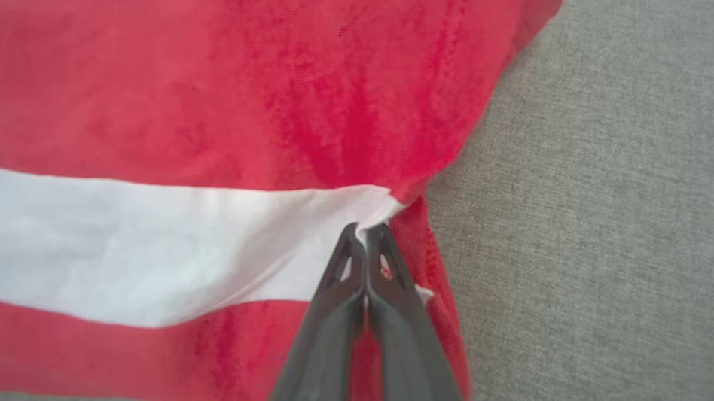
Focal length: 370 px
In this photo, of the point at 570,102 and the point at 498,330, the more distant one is the point at 570,102.
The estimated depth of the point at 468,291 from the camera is 10.5 cm.
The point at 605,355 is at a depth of 9.5 cm.
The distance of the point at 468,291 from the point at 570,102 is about 7.4 cm.
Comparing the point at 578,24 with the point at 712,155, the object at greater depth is the point at 578,24.
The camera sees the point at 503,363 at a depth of 9.8 cm.
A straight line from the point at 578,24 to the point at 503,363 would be 12.6 cm long.
